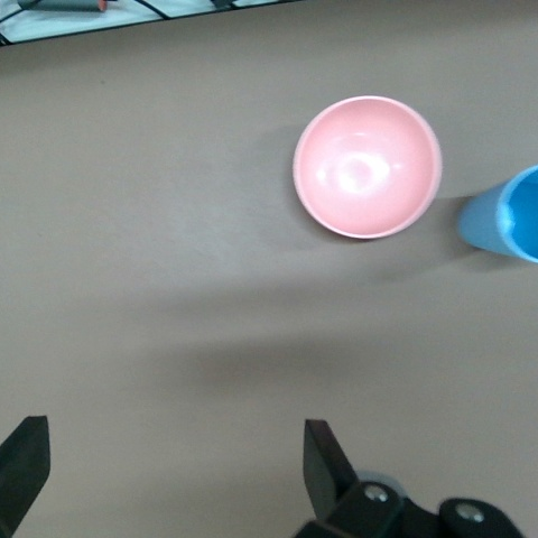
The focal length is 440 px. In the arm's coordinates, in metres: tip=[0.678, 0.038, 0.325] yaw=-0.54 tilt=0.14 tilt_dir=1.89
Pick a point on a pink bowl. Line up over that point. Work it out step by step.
Pink bowl: at (367, 161)
Spot straight below the gripper: (228, 317)
Offset right in the image ≈ 0.147 m
Offset up in the image ≈ 0.165 m
Image right, in the arm's axes = (cos(yaw), sin(yaw)) = (cos(-0.54), sin(-0.54)) = (0.858, -0.514)
Image up, in the arm's axes = (-sin(yaw), cos(yaw)) = (0.514, 0.858)
Move = offset right * image right + offset up * image up = 0.147 * (0.858, -0.514) + 0.165 * (0.514, 0.858) = (0.211, 0.066) m
Goal = tip + move = (0.678, 0.038) + (0.211, 0.066) = (0.889, 0.104) m
Length of the move = sqrt(0.211^2 + 0.066^2) = 0.221 m
Lined up before moving (within 0.02 m)? 0.221 >= 0.02, so no
